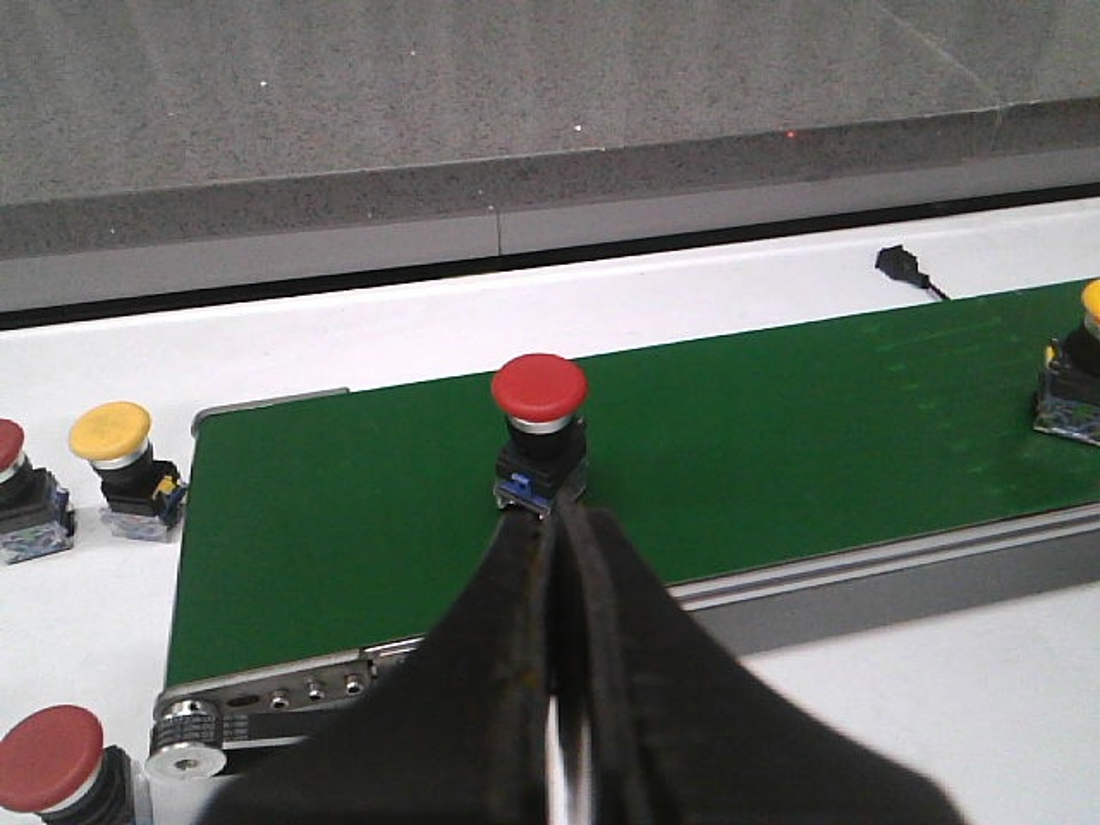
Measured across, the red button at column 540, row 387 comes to 1.5 inches.
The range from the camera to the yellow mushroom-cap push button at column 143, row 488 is 17.2 inches.
